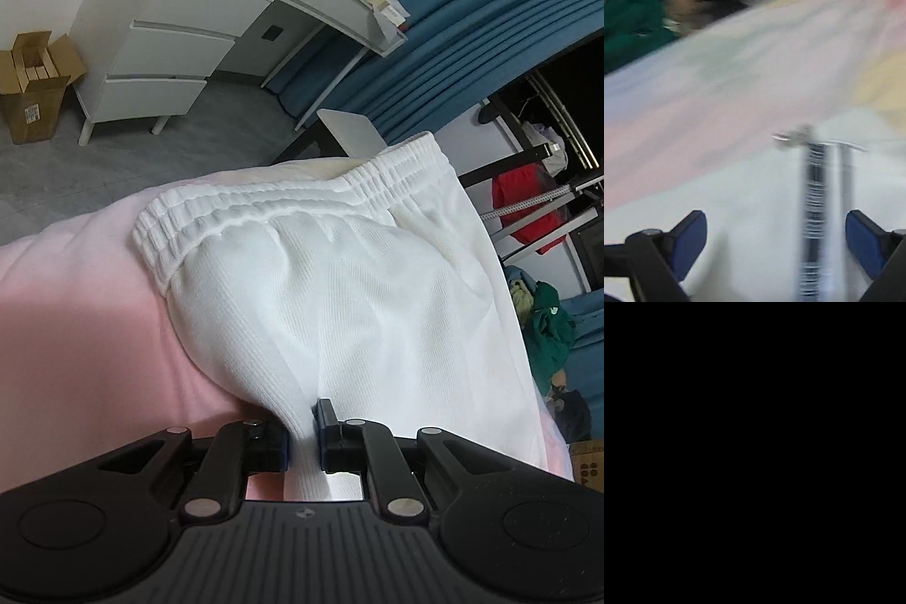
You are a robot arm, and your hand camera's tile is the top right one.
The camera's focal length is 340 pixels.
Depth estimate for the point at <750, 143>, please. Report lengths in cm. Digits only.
29
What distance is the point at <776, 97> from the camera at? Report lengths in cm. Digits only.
33
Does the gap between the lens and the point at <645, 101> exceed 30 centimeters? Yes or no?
Yes.
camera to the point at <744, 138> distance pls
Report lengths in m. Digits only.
0.30
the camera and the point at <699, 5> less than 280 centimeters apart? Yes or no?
Yes.
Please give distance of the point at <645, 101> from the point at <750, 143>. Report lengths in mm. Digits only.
166
